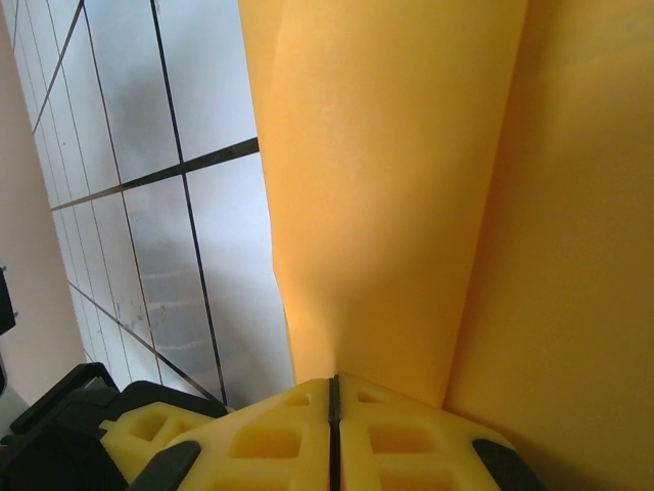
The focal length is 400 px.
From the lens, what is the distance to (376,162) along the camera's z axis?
0.074 meters

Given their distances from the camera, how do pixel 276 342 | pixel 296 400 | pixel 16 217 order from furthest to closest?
pixel 16 217
pixel 276 342
pixel 296 400

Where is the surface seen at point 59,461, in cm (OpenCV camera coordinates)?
(-8.9, 7.0, 13.3)

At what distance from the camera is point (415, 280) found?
0.075 metres

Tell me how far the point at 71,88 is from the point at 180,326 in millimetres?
205

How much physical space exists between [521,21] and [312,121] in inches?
1.66

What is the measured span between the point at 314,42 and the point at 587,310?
0.065 metres

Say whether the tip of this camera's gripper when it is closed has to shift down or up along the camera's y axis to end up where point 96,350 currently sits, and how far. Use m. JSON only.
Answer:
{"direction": "down", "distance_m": 0.083}

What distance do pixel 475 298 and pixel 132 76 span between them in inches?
6.95

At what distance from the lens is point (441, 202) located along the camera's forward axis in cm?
6.7

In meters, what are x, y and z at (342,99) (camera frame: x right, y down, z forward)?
(0.003, -0.028, 0.076)

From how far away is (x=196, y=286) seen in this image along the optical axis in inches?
6.56

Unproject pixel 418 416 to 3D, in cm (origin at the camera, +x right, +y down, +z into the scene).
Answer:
(1.6, 2.9, 7.0)

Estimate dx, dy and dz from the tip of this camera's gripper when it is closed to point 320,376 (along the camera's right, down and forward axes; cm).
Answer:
(-0.4, -0.3, 0.8)

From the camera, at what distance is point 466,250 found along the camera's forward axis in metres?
0.067

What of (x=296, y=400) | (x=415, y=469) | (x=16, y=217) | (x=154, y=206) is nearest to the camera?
(x=415, y=469)

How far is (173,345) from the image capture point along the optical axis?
21.2 cm

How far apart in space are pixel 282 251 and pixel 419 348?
0.041 metres

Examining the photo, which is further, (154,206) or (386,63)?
(154,206)

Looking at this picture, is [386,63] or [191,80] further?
[191,80]

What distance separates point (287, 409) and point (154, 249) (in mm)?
154

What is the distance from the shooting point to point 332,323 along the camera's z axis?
0.304ft

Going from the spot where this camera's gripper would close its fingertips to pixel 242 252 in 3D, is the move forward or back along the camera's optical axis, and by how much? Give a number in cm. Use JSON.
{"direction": "forward", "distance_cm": 3.5}

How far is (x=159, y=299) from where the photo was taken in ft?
0.697

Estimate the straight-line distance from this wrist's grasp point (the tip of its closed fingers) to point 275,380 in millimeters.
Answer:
41

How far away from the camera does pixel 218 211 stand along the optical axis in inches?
5.33

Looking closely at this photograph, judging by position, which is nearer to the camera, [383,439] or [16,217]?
[383,439]
